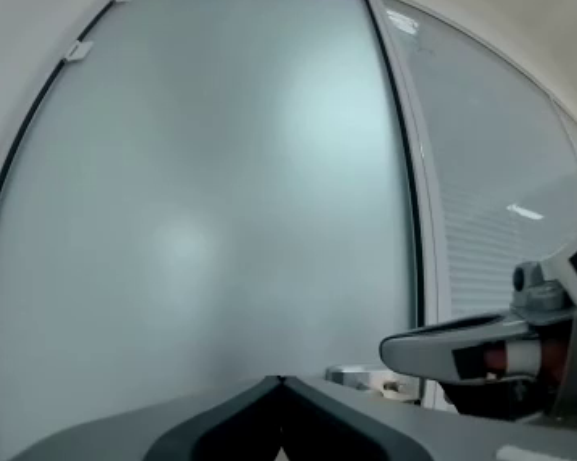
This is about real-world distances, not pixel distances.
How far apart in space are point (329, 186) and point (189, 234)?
0.846 ft

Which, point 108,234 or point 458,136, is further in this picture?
point 458,136

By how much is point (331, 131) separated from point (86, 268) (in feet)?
1.69

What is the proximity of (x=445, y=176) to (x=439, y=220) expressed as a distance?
119mm

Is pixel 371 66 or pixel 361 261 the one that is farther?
pixel 371 66

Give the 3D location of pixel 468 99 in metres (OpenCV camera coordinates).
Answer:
(0.541, -0.414, 0.618)

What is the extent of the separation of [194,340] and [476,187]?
2.198 feet

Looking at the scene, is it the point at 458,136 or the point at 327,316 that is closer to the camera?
the point at 327,316

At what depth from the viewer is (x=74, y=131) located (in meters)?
0.39

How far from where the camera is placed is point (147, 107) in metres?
0.43

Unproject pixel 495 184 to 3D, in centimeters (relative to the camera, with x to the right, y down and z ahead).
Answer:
(53.1, -13.4, 52.7)

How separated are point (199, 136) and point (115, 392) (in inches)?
18.28

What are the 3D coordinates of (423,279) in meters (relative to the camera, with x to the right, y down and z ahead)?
(0.247, 0.084, 0.408)

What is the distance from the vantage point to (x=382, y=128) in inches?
20.21

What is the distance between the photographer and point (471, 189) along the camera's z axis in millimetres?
495

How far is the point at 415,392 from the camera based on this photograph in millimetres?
327

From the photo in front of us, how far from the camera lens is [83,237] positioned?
0.34 metres

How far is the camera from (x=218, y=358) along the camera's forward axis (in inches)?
12.85

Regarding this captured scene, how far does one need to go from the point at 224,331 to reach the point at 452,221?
47.9cm

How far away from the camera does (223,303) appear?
1.153 feet

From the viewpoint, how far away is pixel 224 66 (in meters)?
0.50
